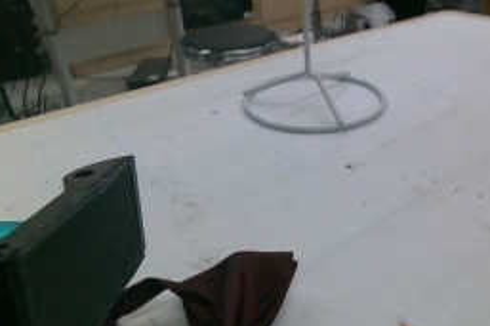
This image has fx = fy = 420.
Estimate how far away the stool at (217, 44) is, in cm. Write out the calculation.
Real size: about 29.1 cm
Edge pixels: (185, 51), (273, 34)
Size in the image = sqrt((273 - 185)^2 + (51 - 34)^2) = 90 px
Distance from the camera = focal length * real size / size in the image = 420 * 29.1 / 90 = 135.8 cm
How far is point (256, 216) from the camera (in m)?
0.26
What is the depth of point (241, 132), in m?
0.35
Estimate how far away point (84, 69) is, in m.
2.46
